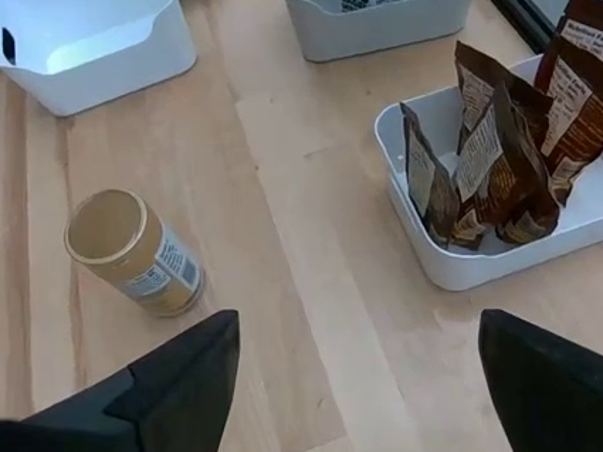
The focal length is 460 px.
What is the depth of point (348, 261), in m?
0.385
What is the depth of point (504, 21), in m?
0.481
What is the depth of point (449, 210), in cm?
29.0
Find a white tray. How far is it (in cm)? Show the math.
Location: (339, 34)
Edge pixels: (295, 27), (461, 27)
Apparent span = 461 - 295 = 166 px
True span ≈ 17.6 cm
Depth = focal length × true span / apparent span = 460 × 17.6 / 166 = 48.8 cm
